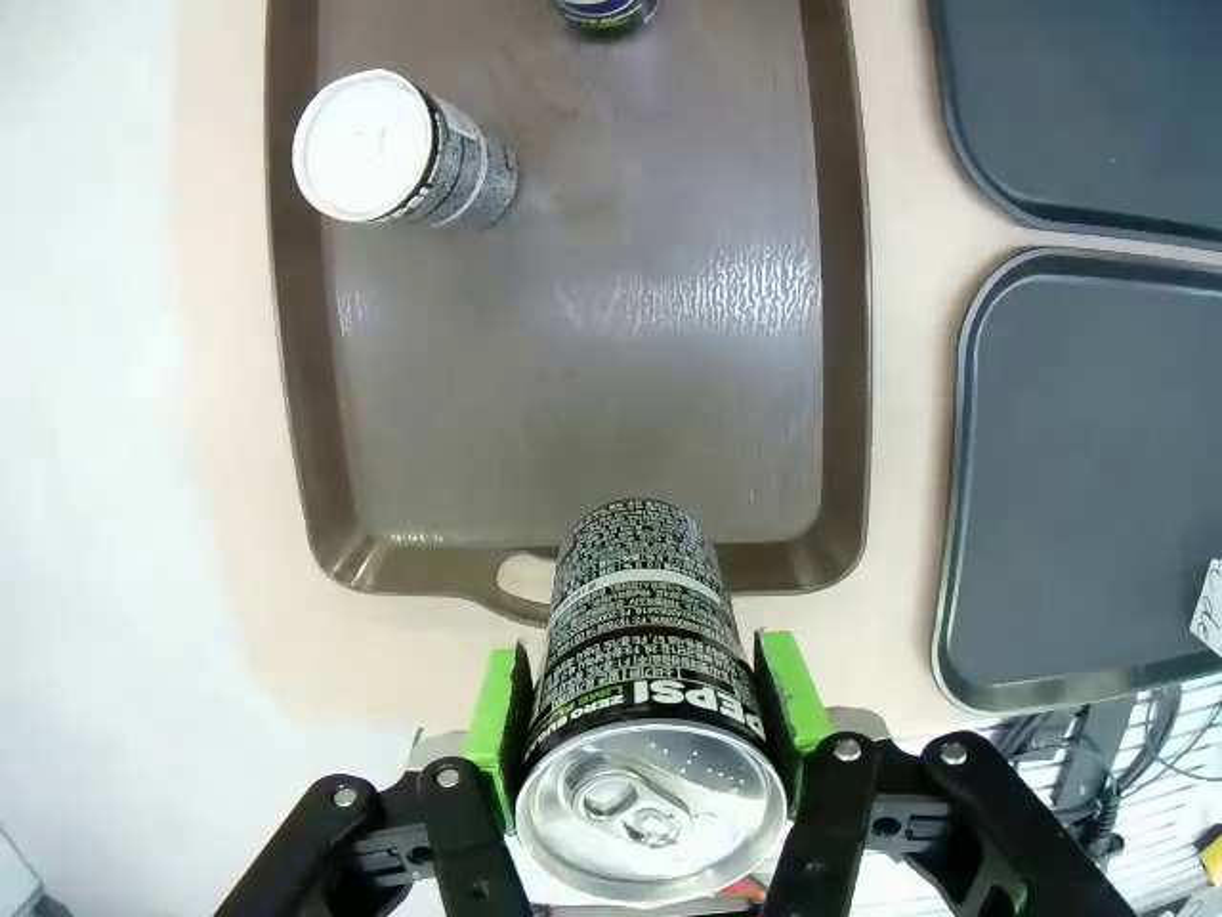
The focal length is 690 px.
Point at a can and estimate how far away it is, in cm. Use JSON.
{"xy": [652, 801], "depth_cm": 11.0}
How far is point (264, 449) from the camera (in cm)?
36.2
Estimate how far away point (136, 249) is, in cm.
32.9
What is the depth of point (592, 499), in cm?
35.2
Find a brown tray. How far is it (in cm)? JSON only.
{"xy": [655, 333], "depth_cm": 32.2}
